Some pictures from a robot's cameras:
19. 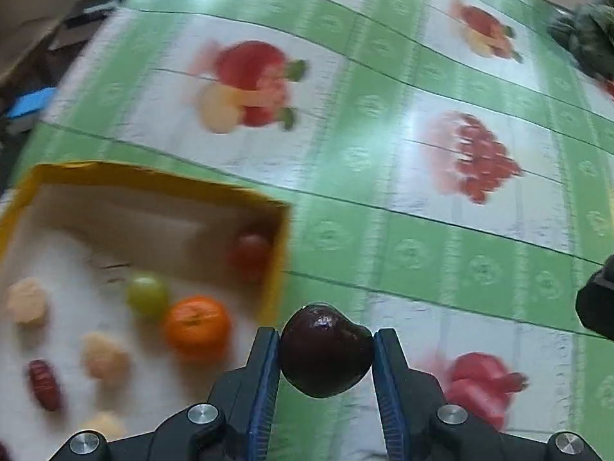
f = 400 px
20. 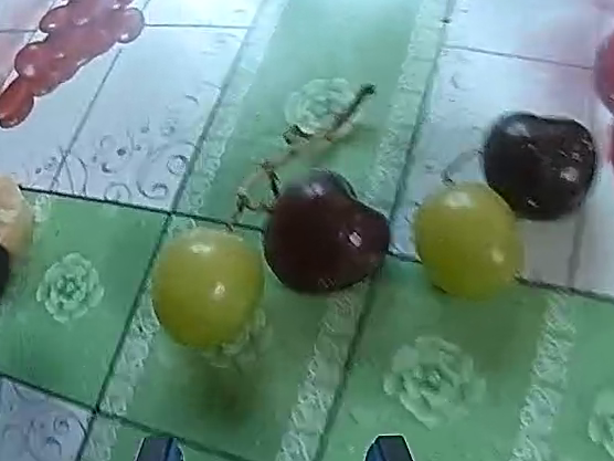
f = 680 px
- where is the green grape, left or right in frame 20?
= left
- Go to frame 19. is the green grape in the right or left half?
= left
